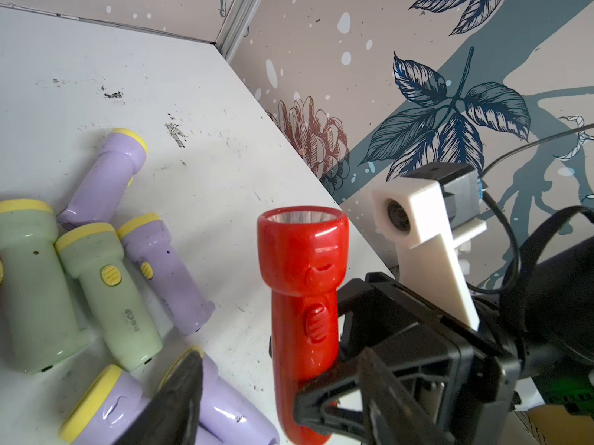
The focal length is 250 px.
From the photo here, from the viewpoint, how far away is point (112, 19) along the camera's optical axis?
0.425 meters

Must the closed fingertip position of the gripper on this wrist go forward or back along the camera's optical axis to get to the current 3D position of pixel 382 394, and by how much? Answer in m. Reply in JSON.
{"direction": "back", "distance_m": 0.018}

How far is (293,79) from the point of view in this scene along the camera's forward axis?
0.625m

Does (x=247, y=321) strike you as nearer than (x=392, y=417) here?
No

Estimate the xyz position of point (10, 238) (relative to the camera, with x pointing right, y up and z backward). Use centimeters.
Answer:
(-21.5, -1.1, -17.2)

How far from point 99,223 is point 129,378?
0.125 metres

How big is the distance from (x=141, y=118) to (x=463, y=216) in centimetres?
40.6

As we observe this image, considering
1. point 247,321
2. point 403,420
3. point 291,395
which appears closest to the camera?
point 403,420

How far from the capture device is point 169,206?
314 mm

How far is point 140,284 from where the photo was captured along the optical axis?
0.818ft

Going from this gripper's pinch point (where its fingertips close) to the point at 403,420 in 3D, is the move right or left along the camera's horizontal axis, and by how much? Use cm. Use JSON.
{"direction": "right", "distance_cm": 3.4}

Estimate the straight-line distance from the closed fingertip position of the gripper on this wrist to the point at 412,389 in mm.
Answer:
86

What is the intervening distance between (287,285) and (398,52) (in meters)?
0.569

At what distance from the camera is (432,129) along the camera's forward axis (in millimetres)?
539

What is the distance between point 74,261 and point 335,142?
571 millimetres

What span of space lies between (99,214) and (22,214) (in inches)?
2.12

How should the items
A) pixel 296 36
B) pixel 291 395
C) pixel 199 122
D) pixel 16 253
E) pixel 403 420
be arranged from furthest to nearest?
pixel 296 36 > pixel 199 122 > pixel 16 253 > pixel 291 395 > pixel 403 420

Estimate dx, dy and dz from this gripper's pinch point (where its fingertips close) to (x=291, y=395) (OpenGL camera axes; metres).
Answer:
(0.004, -0.032, -0.030)

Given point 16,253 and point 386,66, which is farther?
point 386,66

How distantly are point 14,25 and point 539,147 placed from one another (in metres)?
0.823

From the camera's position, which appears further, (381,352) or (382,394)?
(381,352)

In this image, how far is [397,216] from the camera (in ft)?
0.481

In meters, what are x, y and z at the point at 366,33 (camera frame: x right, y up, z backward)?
(0.142, 0.366, -0.521)

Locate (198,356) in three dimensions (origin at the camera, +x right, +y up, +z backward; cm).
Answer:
(-3.7, -4.6, -9.1)

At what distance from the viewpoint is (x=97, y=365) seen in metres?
0.201

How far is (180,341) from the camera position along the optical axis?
0.822 ft

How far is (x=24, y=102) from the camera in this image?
0.832 feet
